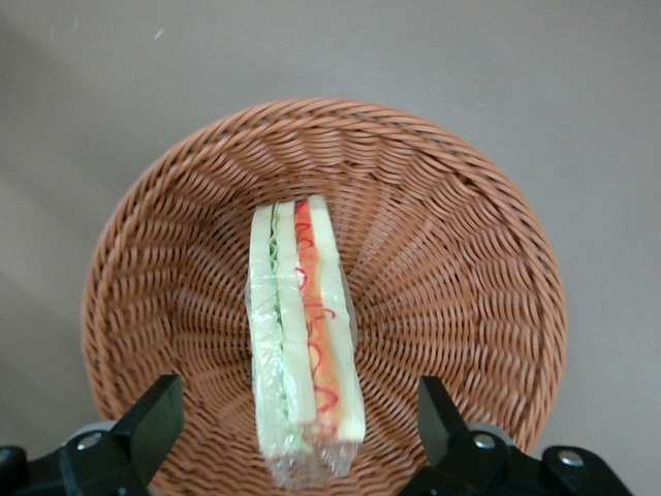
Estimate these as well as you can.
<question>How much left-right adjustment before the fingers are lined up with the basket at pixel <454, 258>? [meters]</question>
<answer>0.097 m right</answer>
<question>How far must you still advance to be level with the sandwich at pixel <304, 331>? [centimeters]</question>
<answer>3.5 cm</answer>
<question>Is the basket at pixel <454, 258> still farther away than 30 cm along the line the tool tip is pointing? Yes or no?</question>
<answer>no</answer>
